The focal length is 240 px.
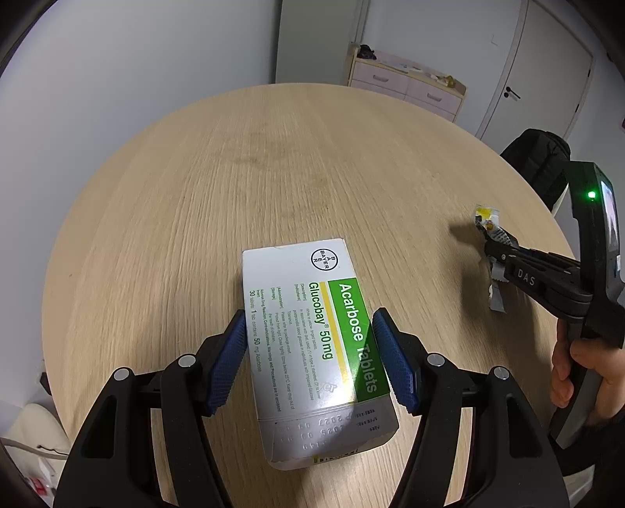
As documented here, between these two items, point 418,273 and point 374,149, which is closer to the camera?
point 418,273

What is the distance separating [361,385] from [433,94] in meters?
1.746

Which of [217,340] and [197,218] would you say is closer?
[217,340]

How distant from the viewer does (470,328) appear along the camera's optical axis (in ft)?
0.507

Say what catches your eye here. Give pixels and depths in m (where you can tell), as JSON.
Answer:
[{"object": "round wooden table", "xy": [234, 176], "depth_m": 0.227}, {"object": "white door", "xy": [547, 78]}, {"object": "wrapper", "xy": [486, 217], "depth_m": 0.196}]

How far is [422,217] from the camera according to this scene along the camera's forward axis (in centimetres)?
22.0

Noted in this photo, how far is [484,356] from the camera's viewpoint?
14.0 centimetres

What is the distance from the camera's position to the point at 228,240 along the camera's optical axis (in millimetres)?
181

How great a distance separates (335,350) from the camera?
10.0cm

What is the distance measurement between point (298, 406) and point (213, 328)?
3.17 inches

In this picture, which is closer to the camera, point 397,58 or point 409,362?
point 409,362

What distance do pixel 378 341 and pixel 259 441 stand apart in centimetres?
8.8

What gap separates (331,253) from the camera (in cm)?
13.0

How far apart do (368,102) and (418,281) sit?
1.418 ft

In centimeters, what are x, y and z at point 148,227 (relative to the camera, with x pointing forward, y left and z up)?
(18.0, 14.5, 2.6)

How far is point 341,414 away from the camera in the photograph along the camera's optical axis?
3.28 inches

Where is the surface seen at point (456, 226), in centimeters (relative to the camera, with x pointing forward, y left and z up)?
(22.1, -15.7, 3.2)

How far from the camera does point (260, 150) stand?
10.26 inches
